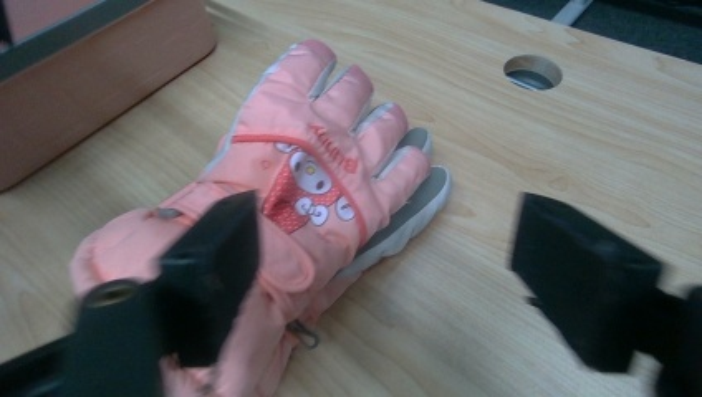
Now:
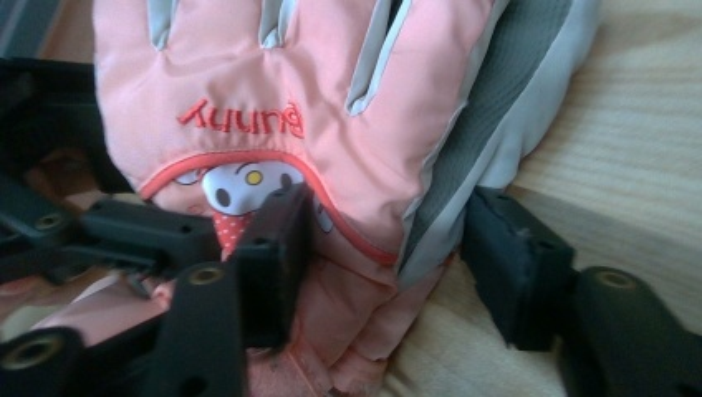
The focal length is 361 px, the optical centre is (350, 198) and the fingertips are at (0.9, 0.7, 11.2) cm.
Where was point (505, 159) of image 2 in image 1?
[403, 239]
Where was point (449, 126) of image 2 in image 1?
[400, 207]
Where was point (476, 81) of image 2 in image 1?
[410, 198]
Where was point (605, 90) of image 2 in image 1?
[442, 226]
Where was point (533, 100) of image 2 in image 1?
[420, 219]
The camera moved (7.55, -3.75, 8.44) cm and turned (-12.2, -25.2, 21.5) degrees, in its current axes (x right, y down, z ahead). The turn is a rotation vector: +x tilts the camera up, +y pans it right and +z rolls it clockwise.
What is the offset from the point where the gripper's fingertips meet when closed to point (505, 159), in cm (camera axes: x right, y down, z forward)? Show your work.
In image 1: (403, 239)
Lens distortion: small
Corrected for the turn = (403, 239) rotated by (12.2, 25.2, -21.5) degrees = (585, 102)
Disparity in x = 585 − 505 = 80 px
Pixels from centre = 585 − 350 = 235 px
Depth = (focal length × move right − pixels from centre × move ahead) ÷ disparity = (361 × 7.55 − 235 × 8.44) ÷ 80 = (2725.55 − 1983.4) ÷ 80 = 742.15 ÷ 80 = 9.3 cm
Right of the camera = (x − centre x) × depth ÷ focal length = (505 − 350) × 9.3 ÷ 361 = 4.0 cm
Down from the camera = (y − centre y) × depth ÷ focal length = (159 − 198) × 9.3 ÷ 361 = -1.0 cm
Offset = (right, down, depth) − fingertips = (4.0, -1.0, 9.3) − (0.9, 0.7, 11.2) = (3.1, -1.7, -1.9) cm
Between the fingers? no
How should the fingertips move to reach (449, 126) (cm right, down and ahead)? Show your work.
In image 1: (400, 207)
Lens distortion: small
Corrected for the turn = (400, 207) rotated by (12.2, 25.2, -21.5) degrees = (569, 67)
Disparity in x = 569 − 449 = 120 px
Pixels from centre = 569 − 350 = 219 px
Depth = (focal length × move right − pixels from centre × move ahead) ÷ disparity = (361 × 7.55 − 219 × 8.44) ÷ 120 = (2725.55 − 1848.36) ÷ 120 = 877.19 ÷ 120 = 7.3 cm
Right of the camera = (x − centre x) × depth ÷ focal length = (449 − 350) × 7.3 ÷ 361 = 2.0 cm
Down from the camera = (y − centre y) × depth ÷ focal length = (126 − 198) × 7.3 ÷ 361 = -1.5 cm
Offset = (right, down, depth) − fingertips = (2.0, -1.5, 7.3) − (0.9, 0.7, 11.2) = (1.1, -2.2, -3.9) cm
Between the fingers? no
